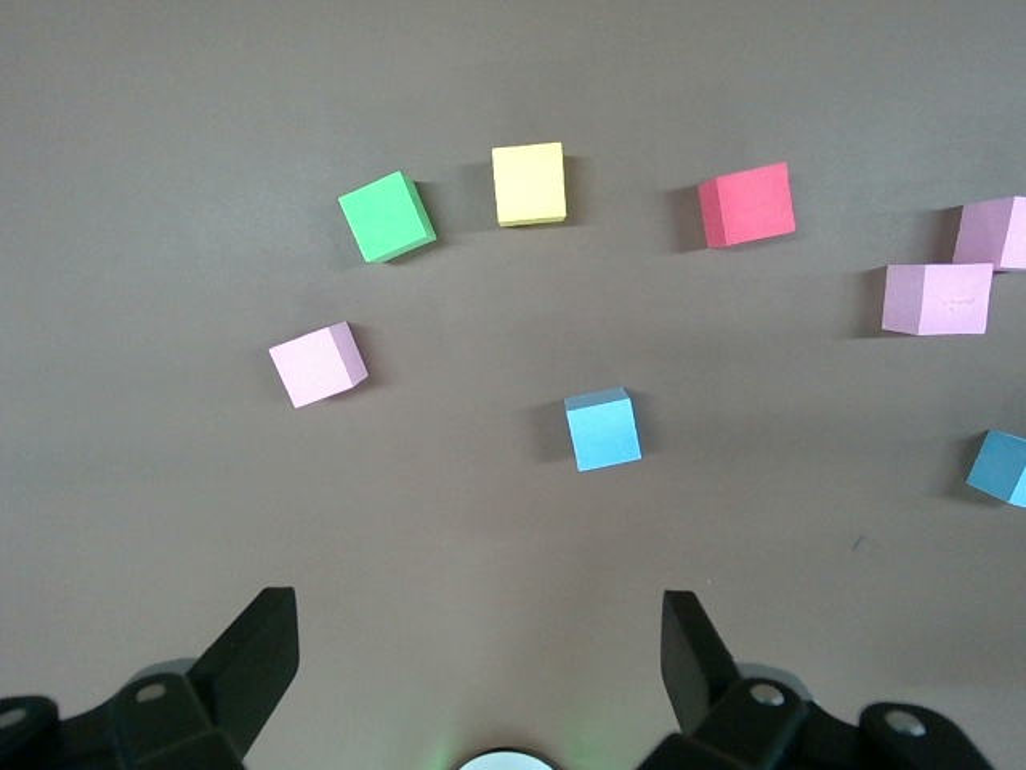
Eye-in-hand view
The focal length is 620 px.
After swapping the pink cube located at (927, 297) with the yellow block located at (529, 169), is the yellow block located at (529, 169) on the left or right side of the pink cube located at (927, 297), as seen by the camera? Right.
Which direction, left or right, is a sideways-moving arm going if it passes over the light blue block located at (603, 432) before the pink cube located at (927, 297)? Right.
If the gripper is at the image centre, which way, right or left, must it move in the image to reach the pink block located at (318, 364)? Left.
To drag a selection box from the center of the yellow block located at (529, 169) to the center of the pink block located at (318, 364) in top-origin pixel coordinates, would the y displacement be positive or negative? Positive.
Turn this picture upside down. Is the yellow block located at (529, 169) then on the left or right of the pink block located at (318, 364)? Left.
